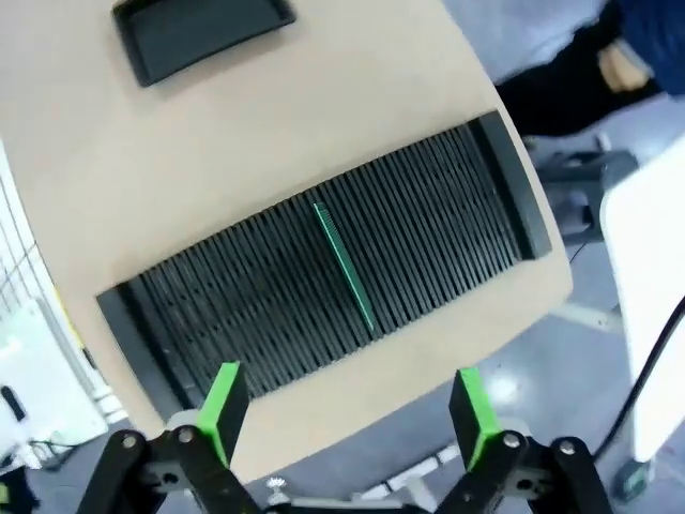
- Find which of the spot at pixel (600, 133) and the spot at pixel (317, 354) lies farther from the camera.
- The spot at pixel (600, 133) is further.
